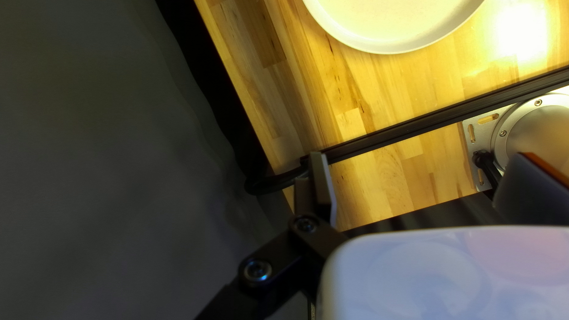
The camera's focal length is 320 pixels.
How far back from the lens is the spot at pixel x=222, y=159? 22.3in
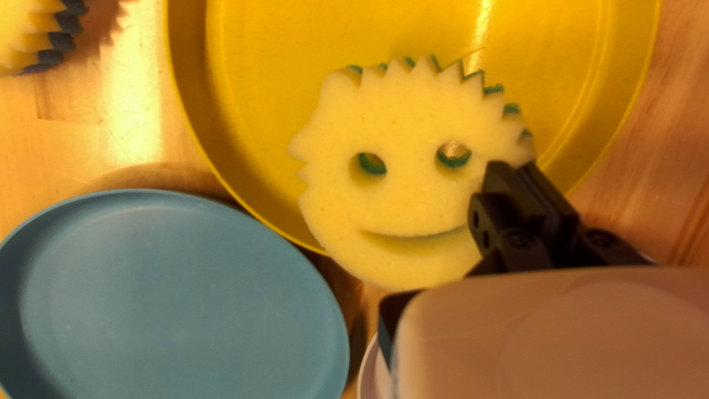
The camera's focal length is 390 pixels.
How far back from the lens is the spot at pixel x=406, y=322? 2.9in
